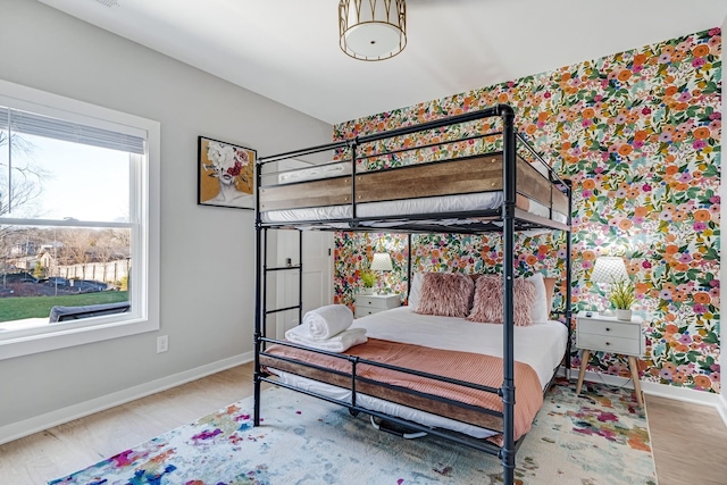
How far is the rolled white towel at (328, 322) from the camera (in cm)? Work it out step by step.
Edge pixels: (306, 330), (351, 311)
Real size ~ 29.7 cm
Size in pixels = sqrt((351 - 306)**2 + (330 - 311)**2) = 49 px
Focal length ~ 380 px
Distance from the camera = focal length * real size / size in pixels = 380 * 29.7 / 49 = 230.3 cm
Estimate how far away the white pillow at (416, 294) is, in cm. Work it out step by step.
Edge pixels: (419, 272), (412, 310)
Real size ~ 37.0 cm
Size in pixels = sqrt((419 - 412)**2 + (310 - 272)**2) = 39 px
Distance from the camera = focal length * real size / size in pixels = 380 * 37.0 / 39 = 360.5 cm
